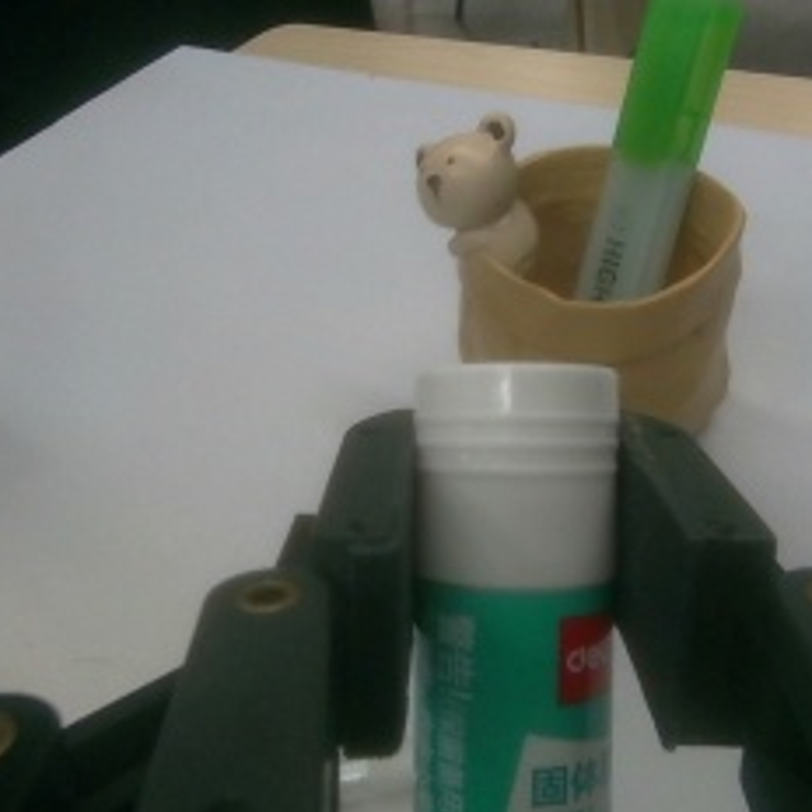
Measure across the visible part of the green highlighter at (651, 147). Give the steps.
Physical size ~ 2.3 cm
Opposite edges: (612, 136), (696, 161)
Size in pixels = sqrt((696 - 612)**2 + (161 - 136)**2) = 88 px
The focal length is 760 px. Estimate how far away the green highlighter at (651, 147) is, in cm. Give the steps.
Distance = focal length * physical size / size in pixels = 760 * 2.3 / 88 = 19.9 cm
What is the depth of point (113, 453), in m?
0.293
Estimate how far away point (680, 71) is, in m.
0.192
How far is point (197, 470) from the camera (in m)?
0.279
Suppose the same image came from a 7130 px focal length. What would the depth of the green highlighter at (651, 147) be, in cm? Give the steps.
Distance = focal length * physical size / size in pixels = 7130 * 2.3 / 88 = 186.4 cm
